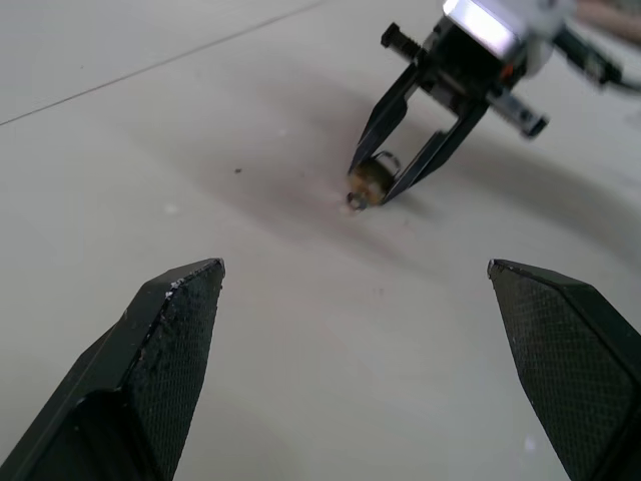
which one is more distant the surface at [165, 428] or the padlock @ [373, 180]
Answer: padlock @ [373, 180]
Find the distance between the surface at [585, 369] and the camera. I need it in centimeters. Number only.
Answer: 6.6
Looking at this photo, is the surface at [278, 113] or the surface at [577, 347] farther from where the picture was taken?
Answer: surface at [278, 113]
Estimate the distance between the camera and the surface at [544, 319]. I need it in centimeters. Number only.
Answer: 7.8
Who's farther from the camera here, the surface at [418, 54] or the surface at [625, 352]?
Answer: surface at [418, 54]
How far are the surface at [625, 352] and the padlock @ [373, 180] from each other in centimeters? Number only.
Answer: 16.8
